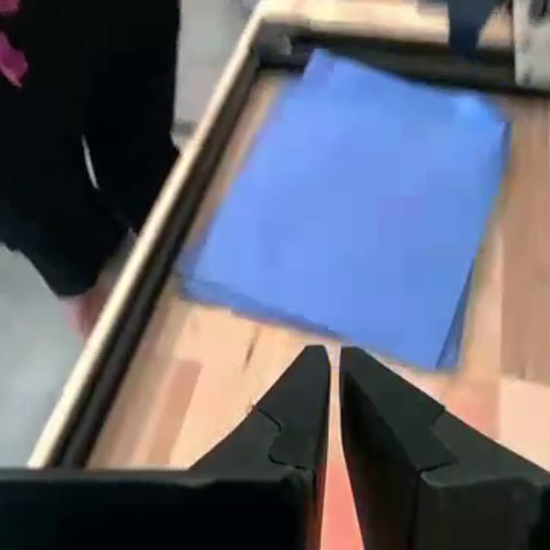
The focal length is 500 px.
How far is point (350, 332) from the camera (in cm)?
39.1
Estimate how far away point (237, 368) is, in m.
0.381
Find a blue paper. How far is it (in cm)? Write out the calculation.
Position in the image: (335, 252)
Edges: (244, 167), (480, 241)
Apparent size = sqrt((480 - 244)^2 + (241 - 167)^2) = 247 px
Real size: about 23.4 cm
Distance from the camera = focal length * real size / apparent size = 500 * 23.4 / 247 = 47.4 cm
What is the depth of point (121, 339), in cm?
39.1
